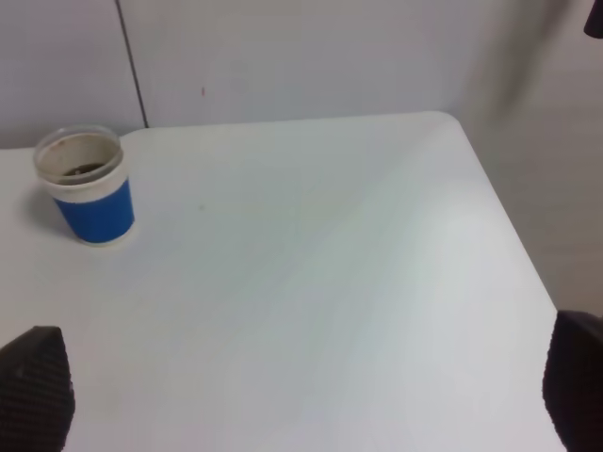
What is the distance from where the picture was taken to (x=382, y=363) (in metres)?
0.454

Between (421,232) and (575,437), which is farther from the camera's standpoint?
(421,232)

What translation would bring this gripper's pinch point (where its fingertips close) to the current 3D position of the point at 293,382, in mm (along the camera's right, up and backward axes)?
(-9, -88, -322)

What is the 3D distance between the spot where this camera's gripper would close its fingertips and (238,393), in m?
0.332

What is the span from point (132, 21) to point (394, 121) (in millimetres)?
324

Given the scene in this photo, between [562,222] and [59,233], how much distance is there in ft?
2.477

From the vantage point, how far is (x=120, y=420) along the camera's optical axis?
41.8cm

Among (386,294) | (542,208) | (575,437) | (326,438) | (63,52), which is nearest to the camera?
(575,437)

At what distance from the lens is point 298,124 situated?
70.0 centimetres

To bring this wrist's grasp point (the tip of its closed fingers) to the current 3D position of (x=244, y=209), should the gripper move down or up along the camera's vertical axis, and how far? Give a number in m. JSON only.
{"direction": "up", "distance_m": 0.051}

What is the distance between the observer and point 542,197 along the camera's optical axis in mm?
876

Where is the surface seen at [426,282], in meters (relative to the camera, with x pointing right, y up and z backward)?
(0.115, -0.049, -0.516)

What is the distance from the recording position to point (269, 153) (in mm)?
656

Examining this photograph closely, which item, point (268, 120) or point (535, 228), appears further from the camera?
point (535, 228)

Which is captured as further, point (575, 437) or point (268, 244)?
point (268, 244)

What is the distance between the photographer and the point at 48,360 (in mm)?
103

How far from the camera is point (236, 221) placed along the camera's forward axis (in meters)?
0.572

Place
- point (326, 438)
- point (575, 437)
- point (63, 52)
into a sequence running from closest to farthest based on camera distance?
1. point (575, 437)
2. point (326, 438)
3. point (63, 52)

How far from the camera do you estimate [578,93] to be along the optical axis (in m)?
0.728

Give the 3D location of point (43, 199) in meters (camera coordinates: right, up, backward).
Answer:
(-0.266, 0.031, -0.595)

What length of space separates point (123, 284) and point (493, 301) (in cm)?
32.8

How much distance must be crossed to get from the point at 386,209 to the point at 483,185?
0.116 m

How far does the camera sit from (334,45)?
642 millimetres

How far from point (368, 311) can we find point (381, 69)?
31.8 centimetres

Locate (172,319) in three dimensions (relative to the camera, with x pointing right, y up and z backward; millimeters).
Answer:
(-107, -77, -483)

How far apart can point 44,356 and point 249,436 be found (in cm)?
33.2

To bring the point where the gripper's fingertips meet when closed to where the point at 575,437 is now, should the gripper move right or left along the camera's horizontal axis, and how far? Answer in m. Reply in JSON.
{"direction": "right", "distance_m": 0.049}
